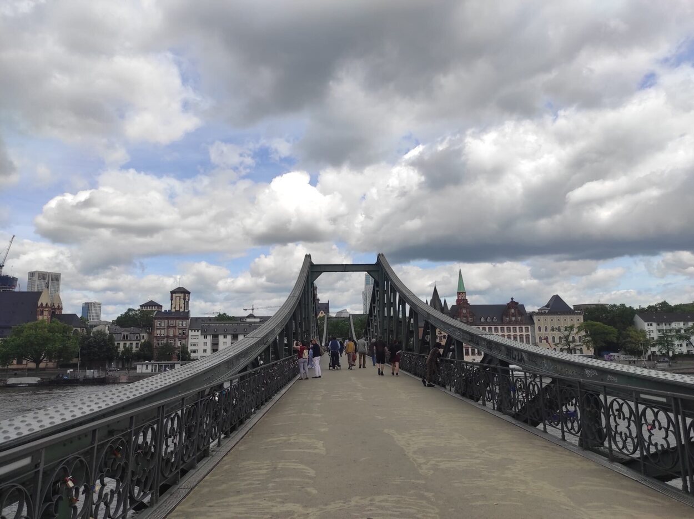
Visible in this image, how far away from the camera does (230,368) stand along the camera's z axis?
6.34 metres

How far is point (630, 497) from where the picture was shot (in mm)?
3414

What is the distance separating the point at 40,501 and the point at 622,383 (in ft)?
15.1

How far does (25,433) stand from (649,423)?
4498mm

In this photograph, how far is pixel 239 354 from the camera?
686cm

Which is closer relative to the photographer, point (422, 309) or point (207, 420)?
point (207, 420)

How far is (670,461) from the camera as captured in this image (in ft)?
12.3

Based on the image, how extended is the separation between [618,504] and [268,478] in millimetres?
2569

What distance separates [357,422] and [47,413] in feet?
14.0

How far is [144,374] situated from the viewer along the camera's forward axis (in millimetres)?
53562

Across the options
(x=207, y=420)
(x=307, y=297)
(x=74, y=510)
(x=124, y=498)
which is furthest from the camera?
(x=307, y=297)

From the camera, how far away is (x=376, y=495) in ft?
11.2

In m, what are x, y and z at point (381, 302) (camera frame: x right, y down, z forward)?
(1.70, 2.12, 23.31)

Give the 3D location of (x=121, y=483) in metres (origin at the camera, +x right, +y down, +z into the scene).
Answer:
(-1.38, 1.38, 2.92)

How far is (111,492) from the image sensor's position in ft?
9.06

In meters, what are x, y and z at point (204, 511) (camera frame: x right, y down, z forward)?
(-0.95, 1.68, 3.17)

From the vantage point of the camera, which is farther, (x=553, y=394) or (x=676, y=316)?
(x=676, y=316)

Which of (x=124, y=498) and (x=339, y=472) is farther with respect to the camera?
(x=339, y=472)

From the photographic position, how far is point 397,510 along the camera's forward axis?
312 cm

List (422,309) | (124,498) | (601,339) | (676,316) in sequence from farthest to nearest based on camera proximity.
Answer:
1. (676,316)
2. (601,339)
3. (422,309)
4. (124,498)

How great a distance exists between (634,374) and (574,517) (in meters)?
1.85

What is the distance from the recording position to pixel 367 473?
395 cm

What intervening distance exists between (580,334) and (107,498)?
84.7 m
